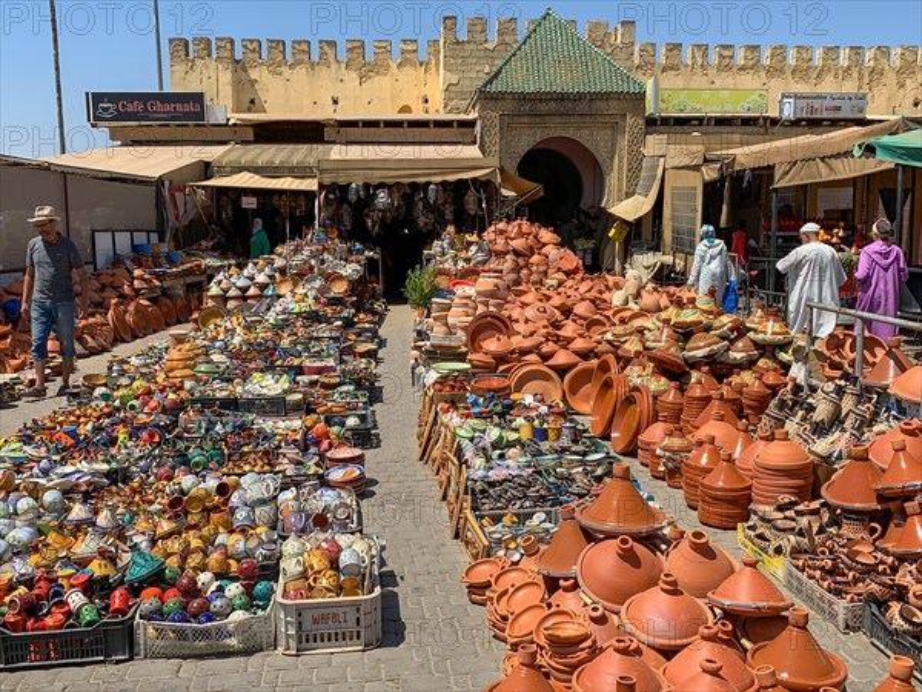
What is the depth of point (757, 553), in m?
4.877
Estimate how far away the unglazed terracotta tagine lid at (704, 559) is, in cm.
377.7
